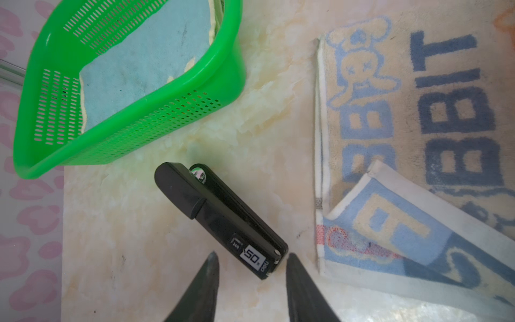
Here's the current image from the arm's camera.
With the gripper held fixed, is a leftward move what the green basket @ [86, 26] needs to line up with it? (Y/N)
N
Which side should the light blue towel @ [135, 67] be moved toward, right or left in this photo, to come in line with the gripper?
right
